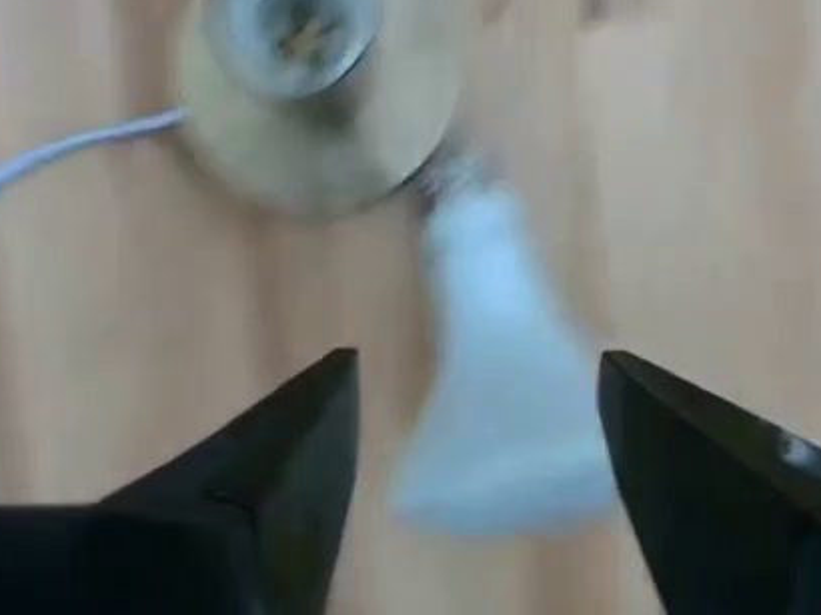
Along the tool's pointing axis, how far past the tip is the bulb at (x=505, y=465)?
around 107 millimetres
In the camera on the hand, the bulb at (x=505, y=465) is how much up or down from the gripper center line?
104 millimetres down
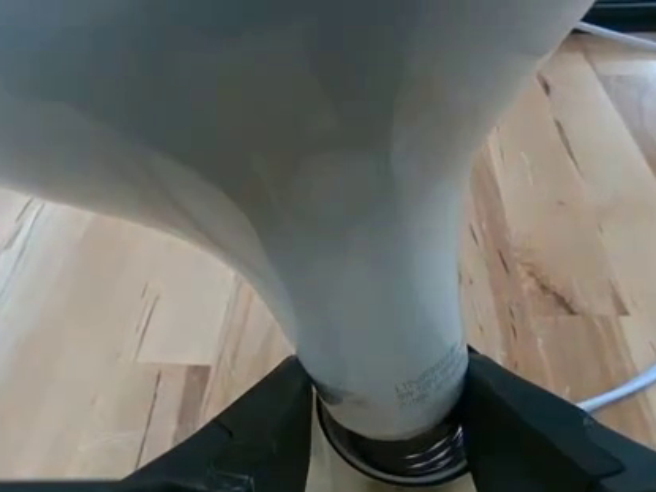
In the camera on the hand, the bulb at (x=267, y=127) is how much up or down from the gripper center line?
53 millimetres up
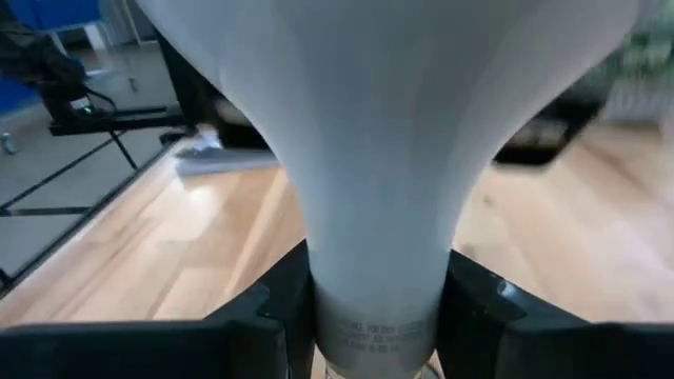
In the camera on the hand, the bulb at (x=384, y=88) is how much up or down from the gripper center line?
52 millimetres up
